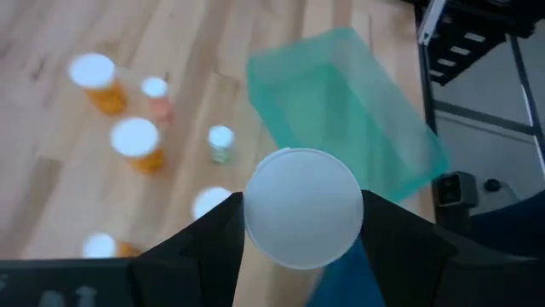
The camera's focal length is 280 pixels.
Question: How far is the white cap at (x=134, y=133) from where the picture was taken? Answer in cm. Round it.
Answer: 29 cm.

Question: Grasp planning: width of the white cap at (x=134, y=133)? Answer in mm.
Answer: 48 mm.

